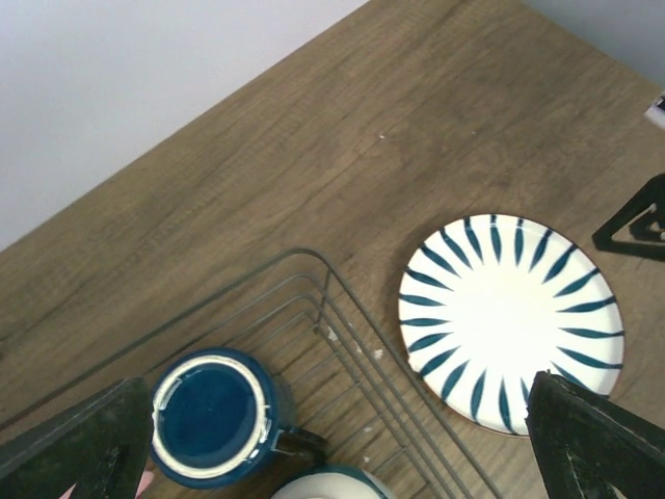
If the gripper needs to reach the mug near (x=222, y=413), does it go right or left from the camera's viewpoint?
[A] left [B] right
[A]
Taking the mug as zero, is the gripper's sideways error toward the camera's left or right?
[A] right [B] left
[A]
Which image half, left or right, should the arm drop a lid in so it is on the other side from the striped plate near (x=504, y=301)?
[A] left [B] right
[A]
